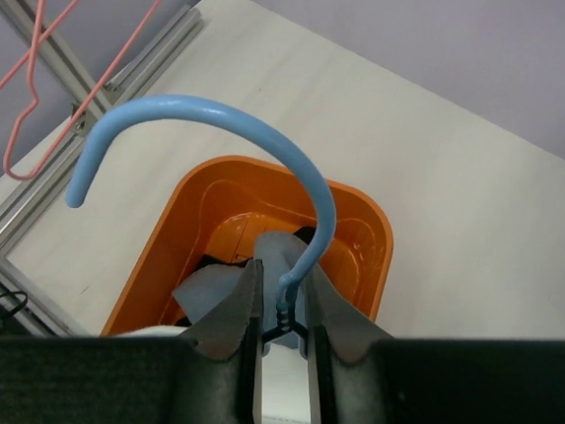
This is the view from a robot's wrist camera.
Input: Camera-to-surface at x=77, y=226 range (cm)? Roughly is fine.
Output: ~66 cm
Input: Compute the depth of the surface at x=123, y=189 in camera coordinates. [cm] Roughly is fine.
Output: ~69 cm
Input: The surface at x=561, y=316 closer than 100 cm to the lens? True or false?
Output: true
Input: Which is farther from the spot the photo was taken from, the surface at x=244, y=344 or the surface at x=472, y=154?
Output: the surface at x=472, y=154
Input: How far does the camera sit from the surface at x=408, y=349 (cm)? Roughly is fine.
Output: ~3 cm
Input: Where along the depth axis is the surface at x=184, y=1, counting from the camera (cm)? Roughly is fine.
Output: ~86 cm
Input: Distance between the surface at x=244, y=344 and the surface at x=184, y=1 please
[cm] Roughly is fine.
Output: ~95 cm
